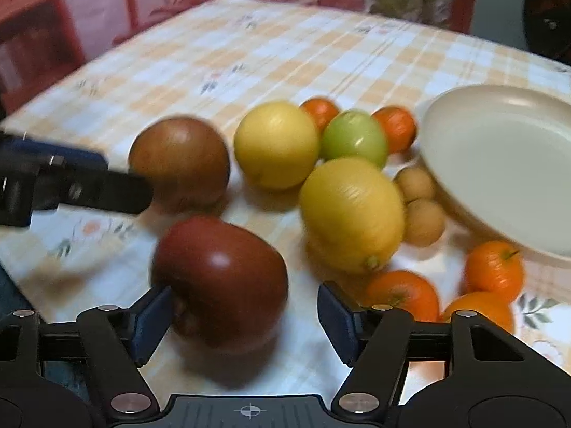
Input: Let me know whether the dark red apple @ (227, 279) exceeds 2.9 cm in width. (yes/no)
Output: yes
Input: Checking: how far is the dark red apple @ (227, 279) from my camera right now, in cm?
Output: Approximately 12.9 cm.
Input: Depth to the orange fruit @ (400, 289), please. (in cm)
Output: Somewhere near 15.8 cm.
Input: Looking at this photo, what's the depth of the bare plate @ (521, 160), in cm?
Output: Looks like 23.7 cm.
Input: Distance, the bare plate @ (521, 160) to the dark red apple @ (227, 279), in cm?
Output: Roughly 24.6 cm in a straight line.
